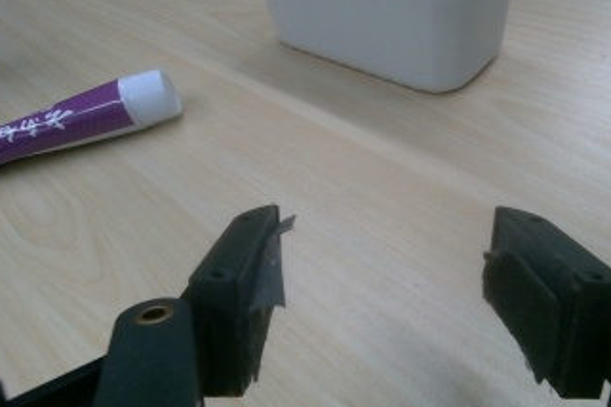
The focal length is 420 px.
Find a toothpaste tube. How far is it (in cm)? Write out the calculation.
Pixel: (122, 107)
Endpoints: (52, 108), (64, 148)
Size in pixels = √((64 - 52)² + (148 - 108)²) = 42 px
Physical size ≈ 2.2 cm
Depth = focal length · physical size / size in pixels = 420 · 2.2 / 42 = 22.0 cm
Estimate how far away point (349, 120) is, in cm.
22.3
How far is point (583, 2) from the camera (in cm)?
26.5
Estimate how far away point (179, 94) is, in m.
0.262
